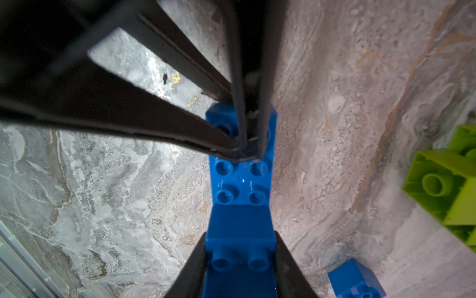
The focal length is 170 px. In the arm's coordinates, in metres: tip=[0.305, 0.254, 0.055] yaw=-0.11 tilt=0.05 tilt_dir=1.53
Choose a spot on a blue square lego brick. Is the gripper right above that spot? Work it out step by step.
Blue square lego brick: pixel (354, 281)
Going straight down, the gripper lands at: (239, 241)
Error right in the image ≈ 0.104 m
Error up in the image ≈ -0.080 m
Image right, in the arm's axes = (cos(yaw), sin(yaw)) = (cos(-0.11), sin(-0.11)) = (0.994, -0.110)
Image up, in the arm's axes = (-sin(yaw), cos(yaw)) = (0.110, 0.994)
Move = error right × image right + error up × image up = 0.104 × (0.994, -0.110) + (-0.080) × (0.110, 0.994) = (0.095, -0.091) m
Goal = tip + move = (0.305, 0.254) + (0.095, -0.091) = (0.400, 0.163) m
Length of the move = √(0.095² + (-0.091)²) = 0.132 m
Lined up (within 0.02 m)? 0.132 ≥ 0.02, so no
